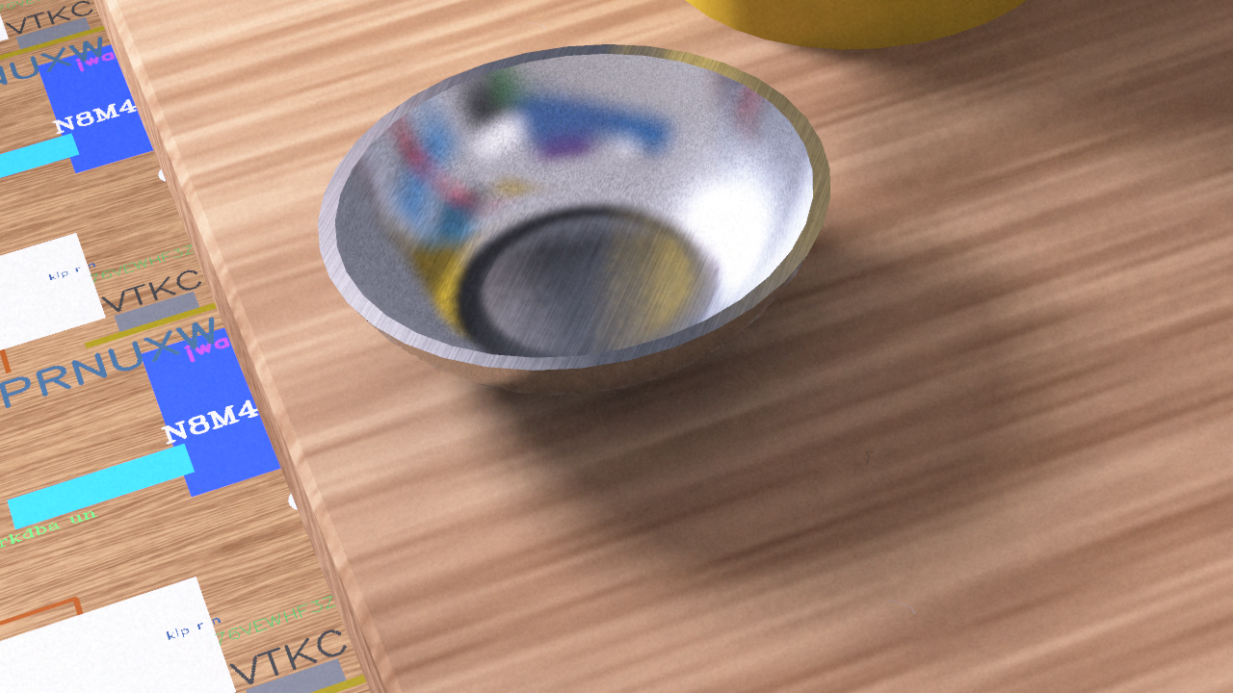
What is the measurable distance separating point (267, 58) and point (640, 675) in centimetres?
18.8

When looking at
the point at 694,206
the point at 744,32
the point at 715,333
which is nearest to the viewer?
the point at 715,333

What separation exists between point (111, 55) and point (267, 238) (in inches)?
54.33

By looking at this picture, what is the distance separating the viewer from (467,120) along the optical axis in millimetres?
490

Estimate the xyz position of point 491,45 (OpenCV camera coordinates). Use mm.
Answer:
(-25, -61, 539)

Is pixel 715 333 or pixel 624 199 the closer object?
pixel 715 333

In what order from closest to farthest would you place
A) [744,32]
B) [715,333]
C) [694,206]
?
[715,333] < [694,206] < [744,32]

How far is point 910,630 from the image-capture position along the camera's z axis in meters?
0.411

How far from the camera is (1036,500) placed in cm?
42.9

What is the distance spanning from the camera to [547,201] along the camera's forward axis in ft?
1.613

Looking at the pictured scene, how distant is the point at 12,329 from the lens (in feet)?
5.347

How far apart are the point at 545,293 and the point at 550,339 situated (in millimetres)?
12

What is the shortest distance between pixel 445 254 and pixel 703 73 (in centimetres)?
5.7

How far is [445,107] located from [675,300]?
58mm

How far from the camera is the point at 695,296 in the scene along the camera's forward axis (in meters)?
0.469

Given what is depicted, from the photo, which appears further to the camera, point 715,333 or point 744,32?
point 744,32

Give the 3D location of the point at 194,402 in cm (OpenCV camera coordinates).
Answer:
(-24.7, 3.3, 156.3)

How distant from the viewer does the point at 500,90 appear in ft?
1.613

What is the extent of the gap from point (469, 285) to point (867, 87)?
92 mm

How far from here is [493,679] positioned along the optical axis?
41.3 cm

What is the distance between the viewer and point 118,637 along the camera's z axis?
1.429 meters

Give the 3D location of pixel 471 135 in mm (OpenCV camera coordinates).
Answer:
(-27, -39, 491)

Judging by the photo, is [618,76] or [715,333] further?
[618,76]
